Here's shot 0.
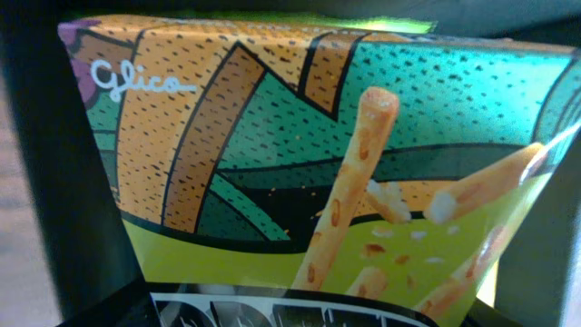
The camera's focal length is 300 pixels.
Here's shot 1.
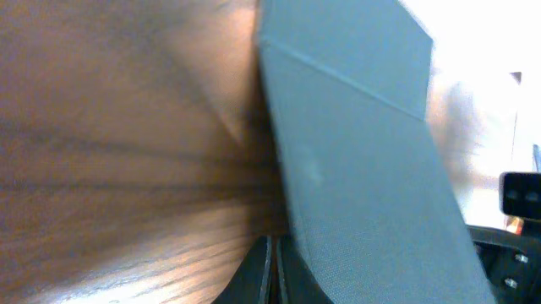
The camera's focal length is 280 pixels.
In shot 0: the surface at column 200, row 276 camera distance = 5.9 centimeters
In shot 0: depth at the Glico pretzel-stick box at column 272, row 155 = 4.6 centimeters
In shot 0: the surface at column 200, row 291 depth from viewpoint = 6.0 centimeters
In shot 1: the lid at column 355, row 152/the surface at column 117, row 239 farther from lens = The lid at column 355, row 152
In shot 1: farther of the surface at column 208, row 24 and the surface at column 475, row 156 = The surface at column 475, row 156
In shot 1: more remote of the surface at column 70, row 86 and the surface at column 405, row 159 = The surface at column 405, row 159
